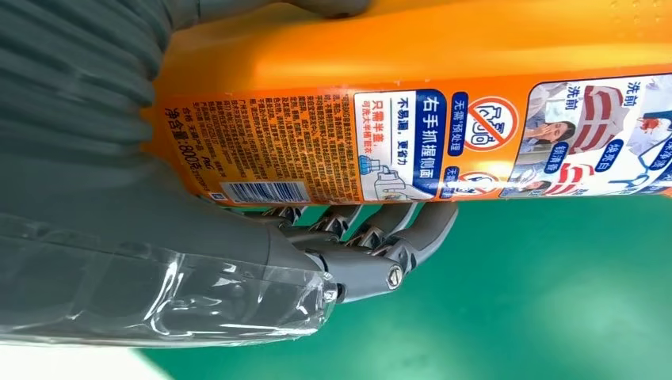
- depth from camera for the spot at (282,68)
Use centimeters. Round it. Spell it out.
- ten centimetres
